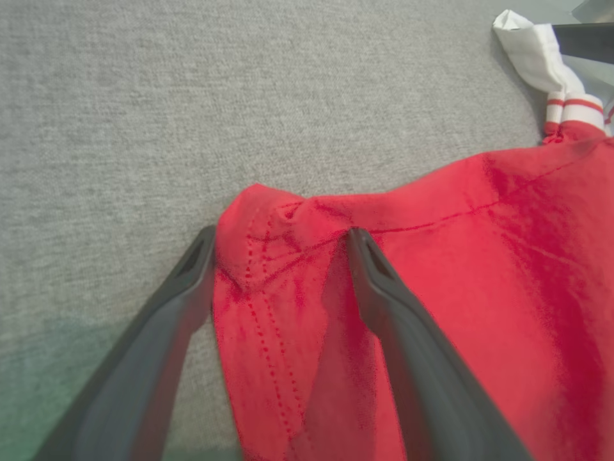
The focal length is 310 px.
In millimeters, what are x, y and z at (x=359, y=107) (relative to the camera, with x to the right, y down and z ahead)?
(23, -54, 138)

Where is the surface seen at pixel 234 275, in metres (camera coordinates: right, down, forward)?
(-0.021, 0.013, 0.091)

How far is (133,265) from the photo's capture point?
80 mm

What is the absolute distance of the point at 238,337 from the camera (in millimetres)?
87

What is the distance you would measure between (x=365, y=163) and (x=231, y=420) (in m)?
0.10

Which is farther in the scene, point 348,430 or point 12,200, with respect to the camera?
point 348,430

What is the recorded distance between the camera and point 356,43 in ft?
0.50

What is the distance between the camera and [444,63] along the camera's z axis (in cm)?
18.5

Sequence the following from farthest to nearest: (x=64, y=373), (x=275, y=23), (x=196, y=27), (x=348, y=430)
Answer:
(x=275, y=23), (x=196, y=27), (x=348, y=430), (x=64, y=373)

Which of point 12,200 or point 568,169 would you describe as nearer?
point 12,200

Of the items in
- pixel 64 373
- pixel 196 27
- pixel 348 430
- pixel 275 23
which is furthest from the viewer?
pixel 275 23

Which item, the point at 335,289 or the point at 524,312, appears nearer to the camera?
the point at 335,289

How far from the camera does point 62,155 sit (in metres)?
0.08

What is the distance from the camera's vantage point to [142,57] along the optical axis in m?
0.10

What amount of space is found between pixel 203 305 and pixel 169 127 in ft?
0.19

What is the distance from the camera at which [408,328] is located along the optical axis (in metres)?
0.07

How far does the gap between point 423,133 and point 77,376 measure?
160 millimetres

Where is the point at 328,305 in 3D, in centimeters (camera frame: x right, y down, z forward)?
(0.7, 2.4, 10.1)

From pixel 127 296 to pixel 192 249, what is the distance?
0.02m

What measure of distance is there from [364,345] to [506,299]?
0.229 ft

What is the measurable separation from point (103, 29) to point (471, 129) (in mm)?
175

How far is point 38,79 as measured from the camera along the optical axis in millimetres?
82

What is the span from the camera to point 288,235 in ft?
0.33
